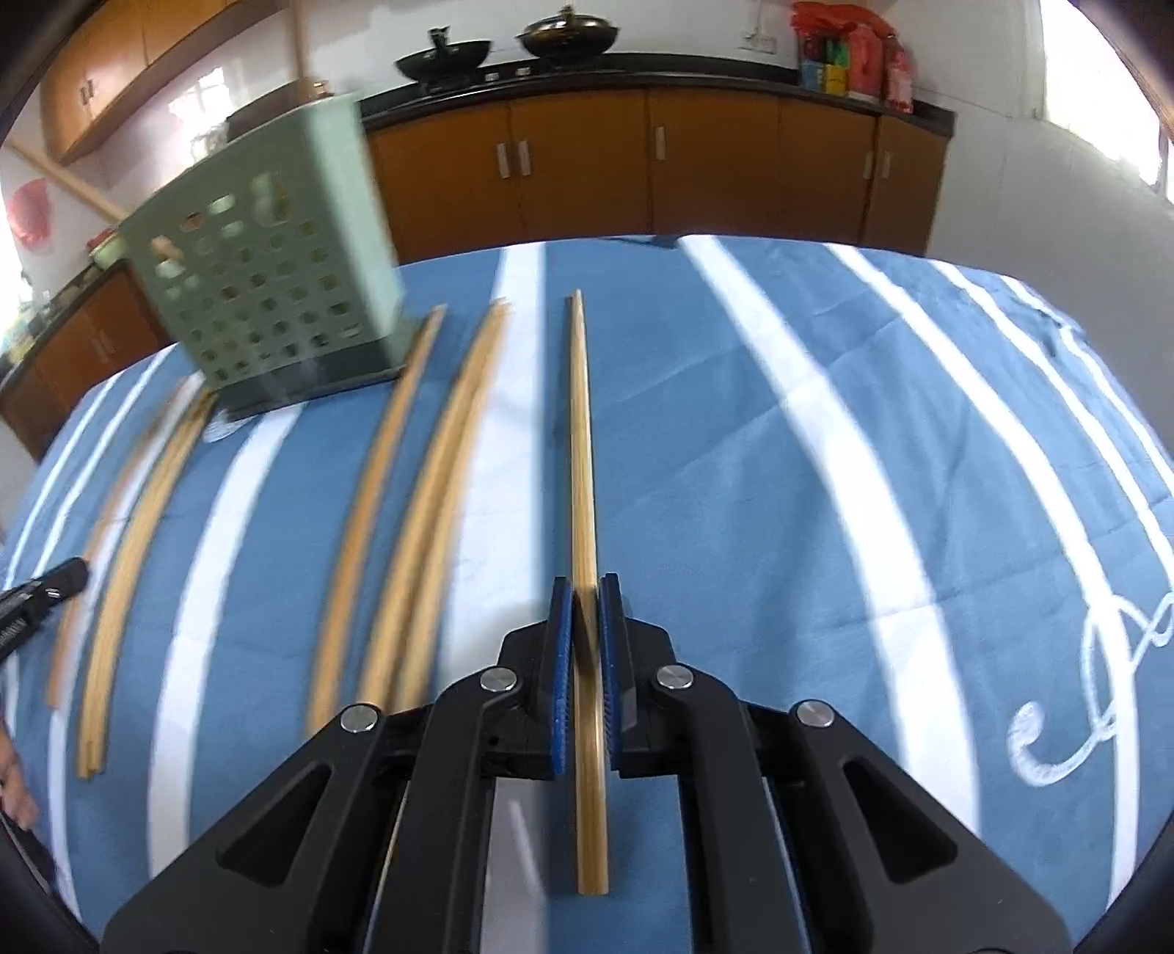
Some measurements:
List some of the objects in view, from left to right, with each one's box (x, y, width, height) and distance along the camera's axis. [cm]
1. green plastic basket: [120, 96, 297, 319], 14.6 cm
2. wooden cabinet: [371, 103, 154, 158], 103.0 cm
3. wooden cabinet: [510, 90, 142, 151], 104.8 cm
4. wooden cabinet: [649, 89, 132, 147], 105.3 cm
5. wooden cabinet: [776, 100, 100, 143], 103.5 cm
6. wooden cabinet: [860, 116, 88, 138], 111.1 cm

